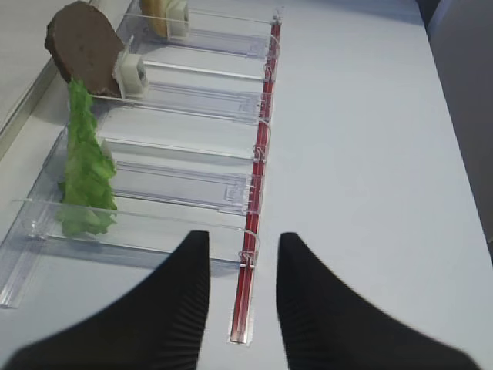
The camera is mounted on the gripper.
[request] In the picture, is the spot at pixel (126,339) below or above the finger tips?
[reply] The spot at pixel (126,339) appears below the finger tips in the picture.
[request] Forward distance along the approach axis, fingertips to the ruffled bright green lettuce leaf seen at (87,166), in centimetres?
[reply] Estimated 13.3 cm.
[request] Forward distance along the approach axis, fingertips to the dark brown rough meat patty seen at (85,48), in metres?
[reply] It's 0.258 m.
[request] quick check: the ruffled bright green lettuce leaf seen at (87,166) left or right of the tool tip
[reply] The answer is left.
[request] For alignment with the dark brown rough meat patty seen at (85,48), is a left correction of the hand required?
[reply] Yes
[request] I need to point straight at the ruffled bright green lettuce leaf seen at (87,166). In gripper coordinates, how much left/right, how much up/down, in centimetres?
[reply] You'd move 10.6 cm left and 2.0 cm down.
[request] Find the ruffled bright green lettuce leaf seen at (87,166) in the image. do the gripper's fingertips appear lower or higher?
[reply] In the image, the gripper's fingertips appear lower than the ruffled bright green lettuce leaf seen at (87,166).
